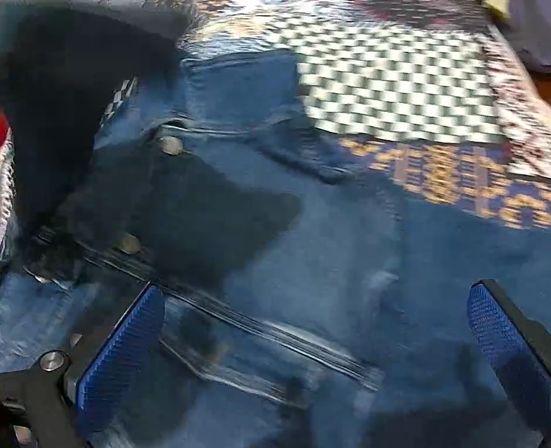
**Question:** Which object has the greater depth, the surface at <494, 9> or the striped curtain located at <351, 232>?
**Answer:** I don't see any striped curtain in this image.

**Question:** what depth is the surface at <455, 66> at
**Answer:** 13.7 inches.

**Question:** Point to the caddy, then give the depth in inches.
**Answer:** I can't find the caddy in this picture.

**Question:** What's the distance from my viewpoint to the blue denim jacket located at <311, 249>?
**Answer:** 10.9 inches.

